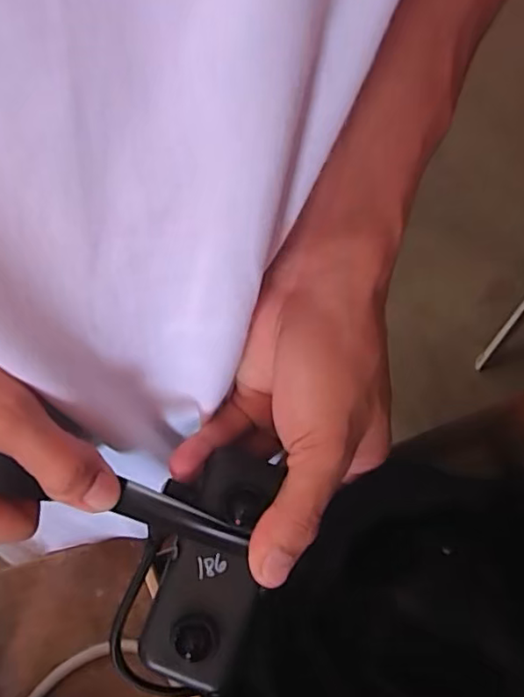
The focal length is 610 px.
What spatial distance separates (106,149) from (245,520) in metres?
0.155

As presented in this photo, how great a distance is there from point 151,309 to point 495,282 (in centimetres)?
149.5

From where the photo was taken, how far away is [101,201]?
208 mm

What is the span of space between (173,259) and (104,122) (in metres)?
0.056

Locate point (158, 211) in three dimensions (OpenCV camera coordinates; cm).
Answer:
(-3.6, -4.5, 21.4)

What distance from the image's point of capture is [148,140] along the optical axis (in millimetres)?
194

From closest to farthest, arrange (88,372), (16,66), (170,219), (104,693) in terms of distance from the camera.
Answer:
(16,66) < (170,219) < (88,372) < (104,693)

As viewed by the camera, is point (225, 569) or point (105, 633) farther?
point (105, 633)

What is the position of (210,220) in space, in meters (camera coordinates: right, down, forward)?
(-0.018, -0.043, 0.218)

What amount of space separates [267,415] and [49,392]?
0.373 feet

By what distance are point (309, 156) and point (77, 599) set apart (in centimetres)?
32.9

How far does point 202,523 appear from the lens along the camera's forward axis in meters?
0.260

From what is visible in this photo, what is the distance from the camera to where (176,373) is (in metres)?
0.272

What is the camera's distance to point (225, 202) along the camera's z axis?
0.212 metres

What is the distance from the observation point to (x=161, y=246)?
0.225m

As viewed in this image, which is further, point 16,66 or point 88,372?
point 88,372

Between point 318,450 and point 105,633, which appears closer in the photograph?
point 318,450

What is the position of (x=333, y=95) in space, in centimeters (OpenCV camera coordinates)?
(2.2, -7.9, 20.7)

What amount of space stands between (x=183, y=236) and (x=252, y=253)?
26 millimetres

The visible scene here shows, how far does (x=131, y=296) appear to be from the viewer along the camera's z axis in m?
0.240

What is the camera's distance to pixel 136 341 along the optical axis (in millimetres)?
256

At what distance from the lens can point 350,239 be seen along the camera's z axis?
26.5cm

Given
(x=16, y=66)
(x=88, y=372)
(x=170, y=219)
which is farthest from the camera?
(x=88, y=372)
